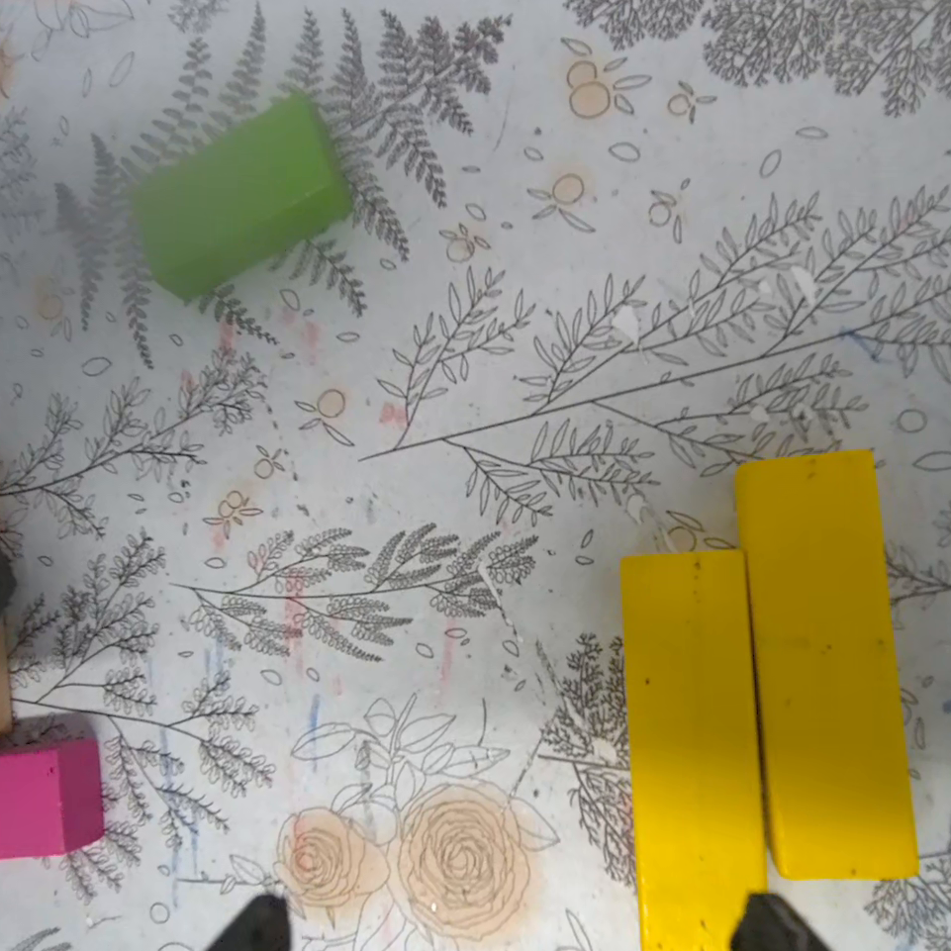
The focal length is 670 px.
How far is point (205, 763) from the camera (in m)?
0.20
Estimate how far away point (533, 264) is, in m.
0.19
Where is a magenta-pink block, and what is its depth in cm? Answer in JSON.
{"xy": [5, 808], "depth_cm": 19.4}
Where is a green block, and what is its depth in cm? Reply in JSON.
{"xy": [241, 199], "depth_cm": 19.2}
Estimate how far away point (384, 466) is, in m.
0.19
